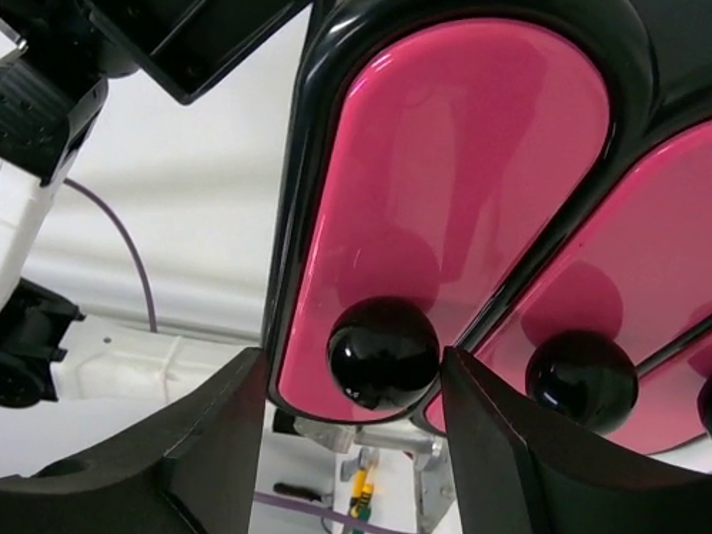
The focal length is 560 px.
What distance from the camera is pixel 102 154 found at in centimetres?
78.1

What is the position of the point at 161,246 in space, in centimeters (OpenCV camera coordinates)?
(-30.2, -3.2, 87.9)

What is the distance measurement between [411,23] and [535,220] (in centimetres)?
5.2

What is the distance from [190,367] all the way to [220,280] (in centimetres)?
43.8

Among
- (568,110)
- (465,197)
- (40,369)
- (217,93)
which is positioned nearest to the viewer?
(568,110)

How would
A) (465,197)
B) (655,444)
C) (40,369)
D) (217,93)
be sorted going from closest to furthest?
(465,197)
(655,444)
(40,369)
(217,93)

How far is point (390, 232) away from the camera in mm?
129

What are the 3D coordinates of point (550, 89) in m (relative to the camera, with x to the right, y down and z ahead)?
(0.033, -0.030, 0.096)

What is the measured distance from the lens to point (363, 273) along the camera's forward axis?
142 mm

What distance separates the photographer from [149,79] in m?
0.705

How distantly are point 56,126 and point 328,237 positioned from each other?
275 millimetres

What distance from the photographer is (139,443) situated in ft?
0.276

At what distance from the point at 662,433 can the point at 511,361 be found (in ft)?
0.303

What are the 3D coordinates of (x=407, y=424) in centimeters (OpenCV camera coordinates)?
(4.8, 14.9, 52.5)

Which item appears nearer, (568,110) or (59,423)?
(568,110)

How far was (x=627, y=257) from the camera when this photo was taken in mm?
129

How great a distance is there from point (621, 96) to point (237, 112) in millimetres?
683

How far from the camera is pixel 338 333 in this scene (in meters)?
0.147

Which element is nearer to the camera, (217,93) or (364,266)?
(364,266)

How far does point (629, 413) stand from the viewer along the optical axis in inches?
5.95

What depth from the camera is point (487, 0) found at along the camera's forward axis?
87 millimetres

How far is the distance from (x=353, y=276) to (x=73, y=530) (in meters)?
0.099

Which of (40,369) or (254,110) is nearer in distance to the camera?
(40,369)
